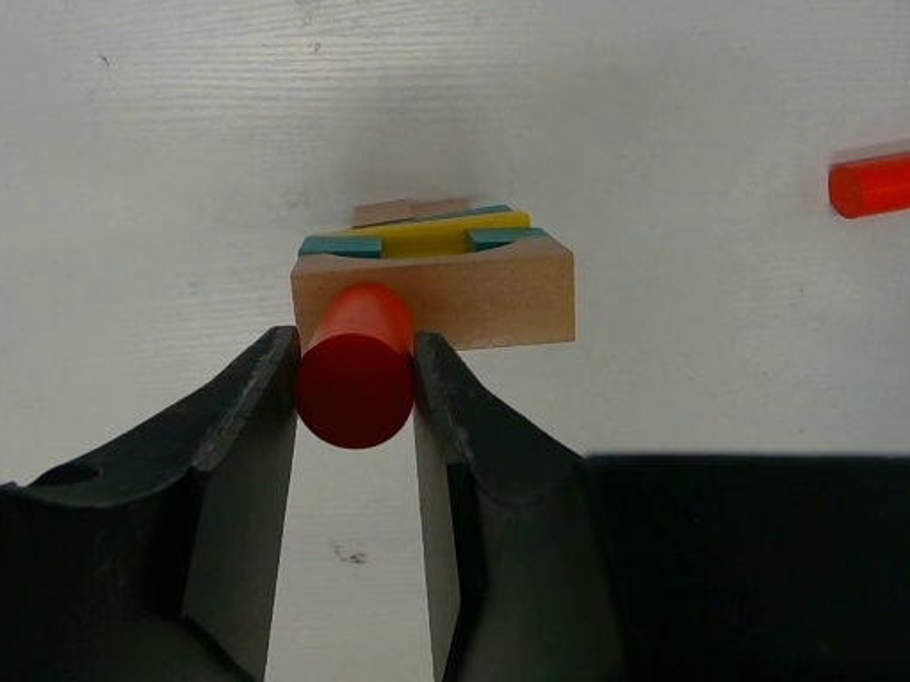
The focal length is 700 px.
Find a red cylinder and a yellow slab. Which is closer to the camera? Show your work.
Red cylinder: pixel (901, 182), depth ≈ 29.2 cm
Yellow slab: pixel (422, 237), depth ≈ 22.5 cm
Compare the depths: 22.5 < 29.2
Closer: yellow slab
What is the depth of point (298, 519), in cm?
35.2
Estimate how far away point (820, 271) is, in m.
0.32
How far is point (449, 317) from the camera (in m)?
0.18
